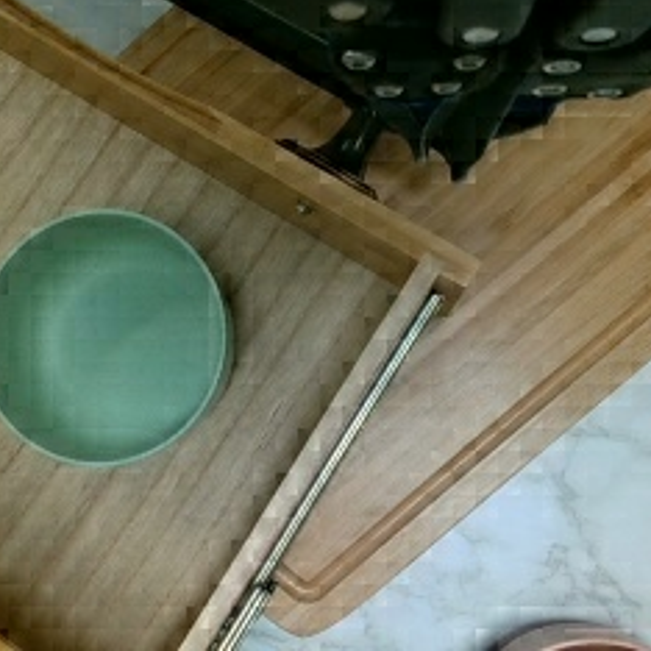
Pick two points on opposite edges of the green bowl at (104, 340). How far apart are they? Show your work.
Physical size: about 11.3 cm
Edge pixels: (15, 251), (189, 424)
Size in pixels = sqrt((189 - 15)^2 + (424 - 251)^2) = 245 px
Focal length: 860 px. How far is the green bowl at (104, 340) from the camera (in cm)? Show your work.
Distance from the camera = focal length * physical size / size in pixels = 860 * 11.3 / 245 = 39.7 cm
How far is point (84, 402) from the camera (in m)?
0.416
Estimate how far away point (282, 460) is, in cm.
41.1
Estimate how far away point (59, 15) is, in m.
0.466
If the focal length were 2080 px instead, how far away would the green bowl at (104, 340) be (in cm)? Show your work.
Distance from the camera = focal length * physical size / size in pixels = 2080 * 11.3 / 245 = 95.9 cm
